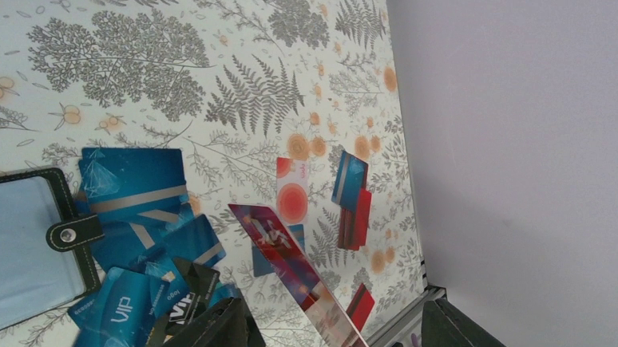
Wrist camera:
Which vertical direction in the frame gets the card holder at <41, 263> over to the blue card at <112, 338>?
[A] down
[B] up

A

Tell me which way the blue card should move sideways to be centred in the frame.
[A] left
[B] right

B

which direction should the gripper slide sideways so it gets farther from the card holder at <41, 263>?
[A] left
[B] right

B

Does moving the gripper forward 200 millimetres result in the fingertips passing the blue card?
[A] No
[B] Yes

B

